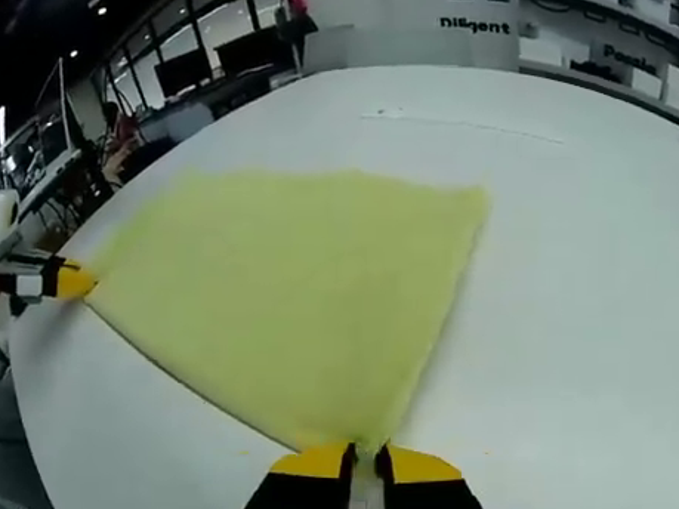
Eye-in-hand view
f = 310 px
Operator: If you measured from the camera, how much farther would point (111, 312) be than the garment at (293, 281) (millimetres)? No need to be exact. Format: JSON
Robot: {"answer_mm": 33}
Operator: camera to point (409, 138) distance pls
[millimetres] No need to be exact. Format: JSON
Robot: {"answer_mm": 343}
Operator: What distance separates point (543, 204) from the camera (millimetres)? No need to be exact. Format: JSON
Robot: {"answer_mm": 210}
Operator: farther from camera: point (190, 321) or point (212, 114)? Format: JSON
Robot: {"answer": "point (212, 114)"}
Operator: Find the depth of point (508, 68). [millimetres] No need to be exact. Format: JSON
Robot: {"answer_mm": 1807}
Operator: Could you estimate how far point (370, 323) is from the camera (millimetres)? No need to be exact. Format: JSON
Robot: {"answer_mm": 154}
